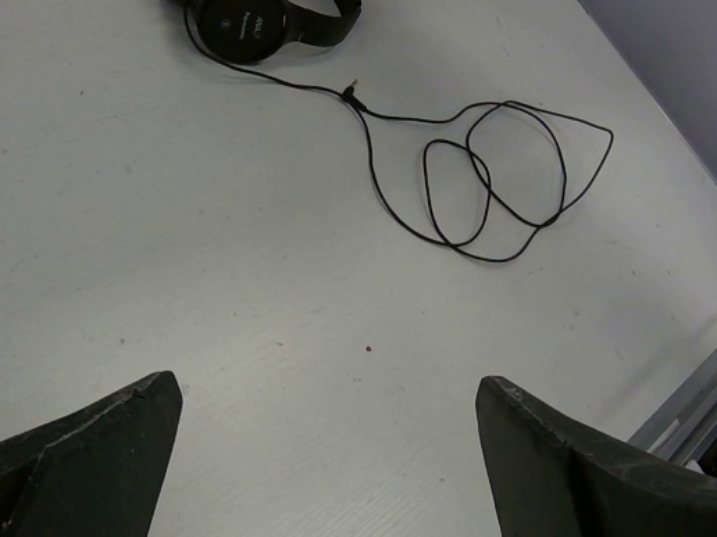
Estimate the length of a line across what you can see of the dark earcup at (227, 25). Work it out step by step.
True span ≈ 6.3 cm
Edge pixels: (196, 25), (285, 25)
Span in the image = 285 - 196 = 89 px
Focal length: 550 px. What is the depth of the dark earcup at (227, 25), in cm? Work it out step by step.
Depth = focal length · true span / span in the image = 550 · 6.3 / 89 = 38.9 cm
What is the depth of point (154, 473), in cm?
13.4
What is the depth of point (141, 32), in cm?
39.6
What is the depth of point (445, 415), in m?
0.379
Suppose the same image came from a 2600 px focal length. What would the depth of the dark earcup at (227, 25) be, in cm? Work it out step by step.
Depth = focal length · true span / span in the image = 2600 · 6.3 / 89 = 184.0 cm
